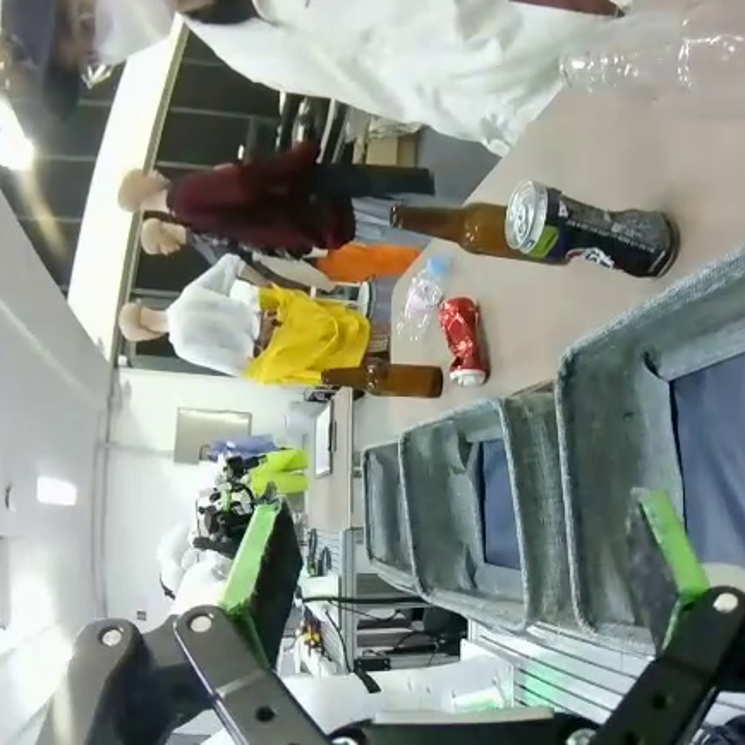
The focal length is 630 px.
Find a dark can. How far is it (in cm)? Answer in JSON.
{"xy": [557, 229], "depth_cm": 44.8}
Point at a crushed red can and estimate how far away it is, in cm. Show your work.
Position in the image: (462, 328)
Edge pixels: (456, 297), (472, 385)
Apparent size = √((472 - 456)² + (385 - 297)²) = 89 px
Physical size ≈ 12.5 cm
Distance from the camera = focal length · physical size / apparent size = 630 · 12.5 / 89 = 88.5 cm
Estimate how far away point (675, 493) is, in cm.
44.8
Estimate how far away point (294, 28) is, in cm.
72.4
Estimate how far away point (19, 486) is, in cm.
307.3
